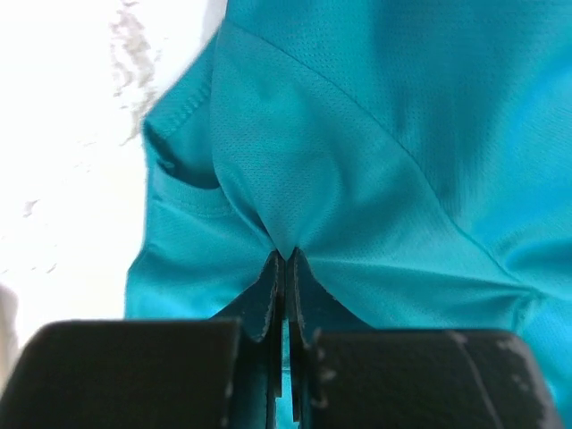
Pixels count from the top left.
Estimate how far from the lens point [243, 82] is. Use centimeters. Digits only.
14.0

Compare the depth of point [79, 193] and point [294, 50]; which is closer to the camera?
point [294, 50]

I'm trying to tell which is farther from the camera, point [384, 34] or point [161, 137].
point [161, 137]

